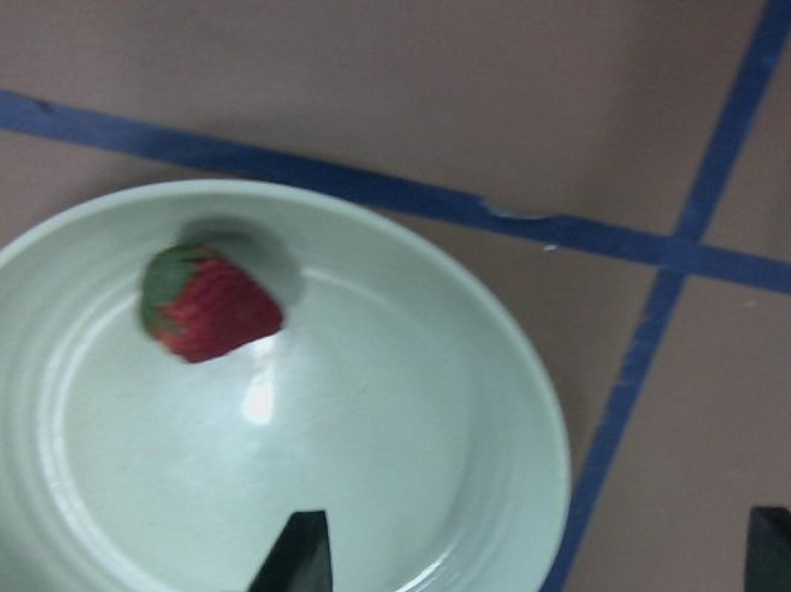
<question>I'd like to know the width of the strawberry at x=202, y=307.</question>
<answer>33 millimeters</answer>
<question>Camera-to-strawberry at x=202, y=307 range?</question>
<answer>191 millimeters</answer>
